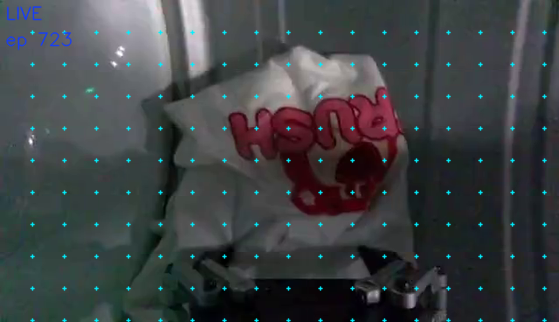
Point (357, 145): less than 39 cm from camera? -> yes
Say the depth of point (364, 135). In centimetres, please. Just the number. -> 16.4
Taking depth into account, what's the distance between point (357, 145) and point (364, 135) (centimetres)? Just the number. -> 0.7
